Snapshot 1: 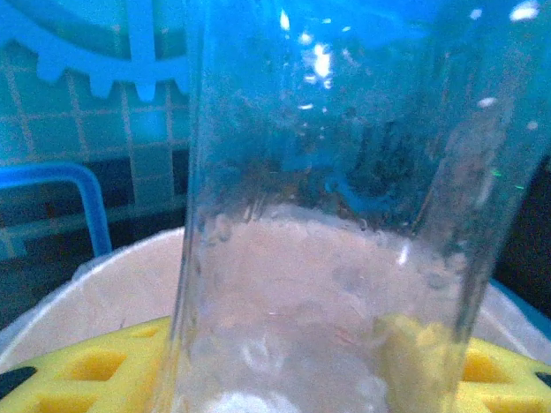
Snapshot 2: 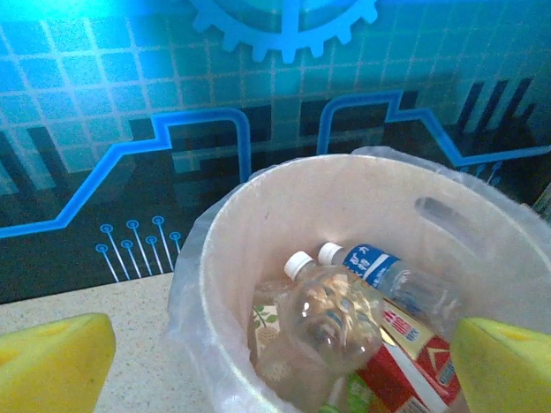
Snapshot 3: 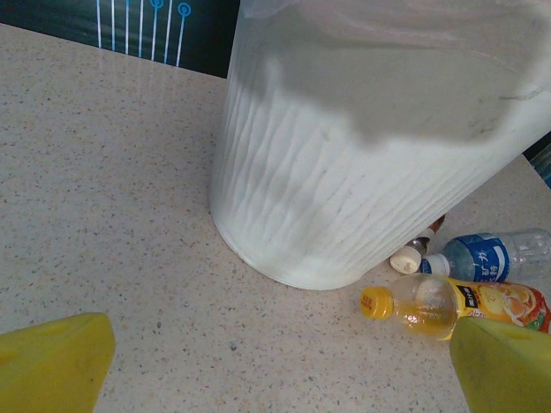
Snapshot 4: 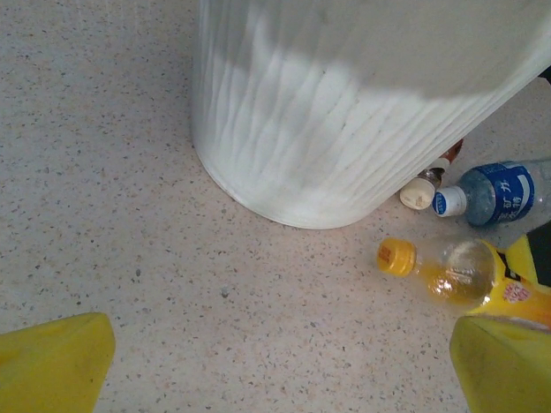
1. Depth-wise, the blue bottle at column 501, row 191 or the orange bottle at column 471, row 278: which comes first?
The orange bottle.
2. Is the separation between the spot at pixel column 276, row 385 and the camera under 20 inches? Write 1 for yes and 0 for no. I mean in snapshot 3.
1
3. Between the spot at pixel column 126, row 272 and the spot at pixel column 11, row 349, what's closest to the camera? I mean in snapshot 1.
The spot at pixel column 11, row 349.
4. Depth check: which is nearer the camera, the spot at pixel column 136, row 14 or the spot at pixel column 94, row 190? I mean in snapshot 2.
The spot at pixel column 136, row 14.
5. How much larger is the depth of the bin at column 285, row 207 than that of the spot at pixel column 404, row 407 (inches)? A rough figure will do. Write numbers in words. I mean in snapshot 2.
Four inches.
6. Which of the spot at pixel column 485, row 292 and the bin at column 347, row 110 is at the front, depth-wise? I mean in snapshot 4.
The bin at column 347, row 110.
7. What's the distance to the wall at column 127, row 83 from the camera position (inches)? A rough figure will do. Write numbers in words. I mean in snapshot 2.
Fifteen inches.
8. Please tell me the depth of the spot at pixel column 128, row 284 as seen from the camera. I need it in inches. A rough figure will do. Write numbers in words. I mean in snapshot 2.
Twenty-three inches.
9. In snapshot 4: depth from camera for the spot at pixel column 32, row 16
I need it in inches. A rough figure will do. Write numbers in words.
Fourteen inches.
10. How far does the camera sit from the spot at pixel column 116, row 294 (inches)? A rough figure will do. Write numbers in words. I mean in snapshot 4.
Nine inches.
